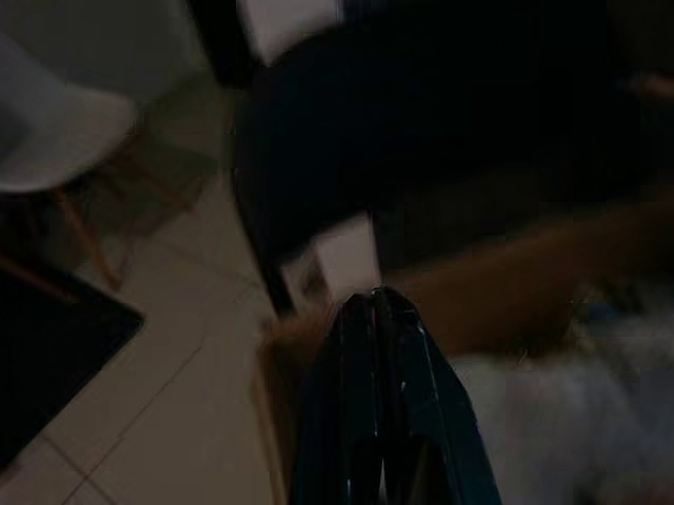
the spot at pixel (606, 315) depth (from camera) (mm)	386
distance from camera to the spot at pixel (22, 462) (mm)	886
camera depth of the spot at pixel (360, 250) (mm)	775
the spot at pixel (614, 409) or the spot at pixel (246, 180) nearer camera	spot at pixel (614, 409)
